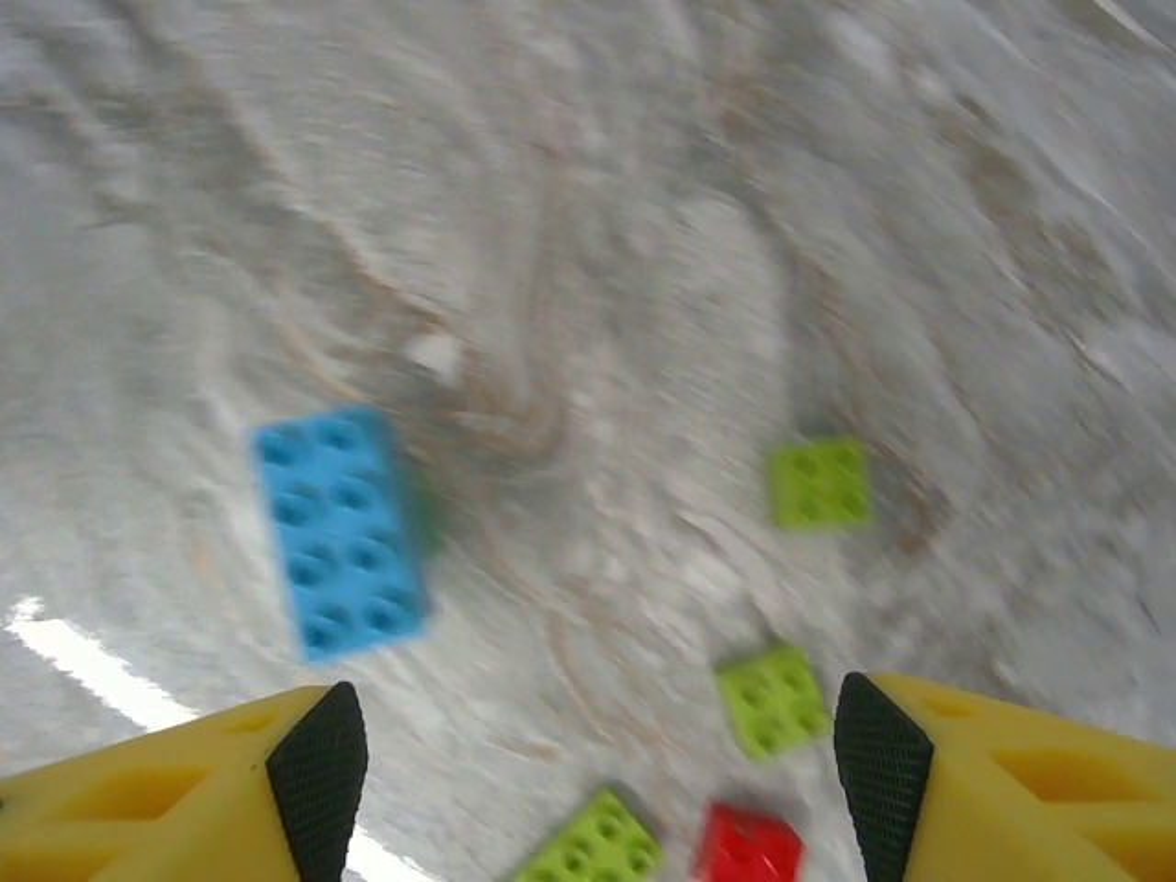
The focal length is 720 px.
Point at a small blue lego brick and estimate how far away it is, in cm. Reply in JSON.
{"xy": [337, 487], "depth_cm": 18.5}
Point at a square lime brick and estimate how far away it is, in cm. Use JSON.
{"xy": [768, 689], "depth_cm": 25.2}
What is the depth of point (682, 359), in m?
0.28
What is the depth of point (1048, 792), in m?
0.07
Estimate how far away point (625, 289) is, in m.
0.28
